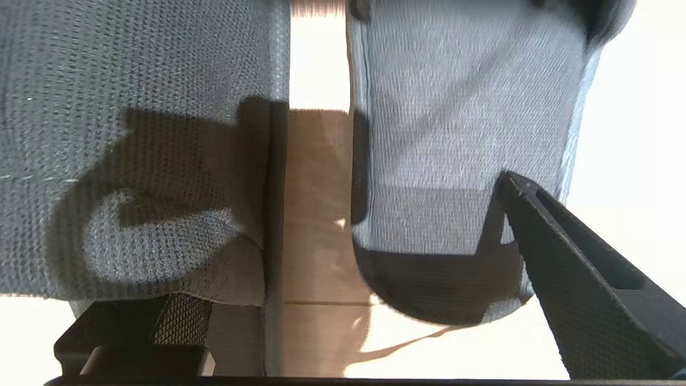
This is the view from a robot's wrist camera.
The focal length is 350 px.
camera-to-point at <477, 186> distance - 13.2 cm.
depth of the point at <323, 107> - 12.7 cm.
farther of the point at <498, 121> and the point at <325, 367> - The point at <325, 367>.
the point at <370, 124> → the point at <480, 44> length - 4.8 cm.
dist the point at <325, 367> to the point at <498, 121> - 13.4 cm.
estimated depth of the point at <370, 124> - 12.7 cm.
Distance (the point at <477, 186>, the point at <601, 95>) - 5.8 cm.
